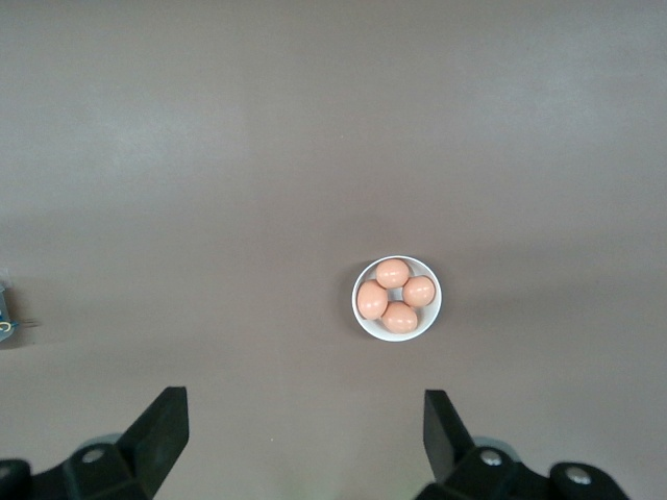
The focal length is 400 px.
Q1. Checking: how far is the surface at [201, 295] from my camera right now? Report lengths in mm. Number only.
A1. 586

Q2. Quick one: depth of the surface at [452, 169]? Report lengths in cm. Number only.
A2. 55.4

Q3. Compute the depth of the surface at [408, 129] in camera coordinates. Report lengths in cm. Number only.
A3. 54.5

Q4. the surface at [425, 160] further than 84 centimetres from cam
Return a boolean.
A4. False

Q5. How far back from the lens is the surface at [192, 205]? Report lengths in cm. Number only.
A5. 56.3

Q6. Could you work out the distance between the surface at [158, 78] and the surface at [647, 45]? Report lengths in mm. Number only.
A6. 645

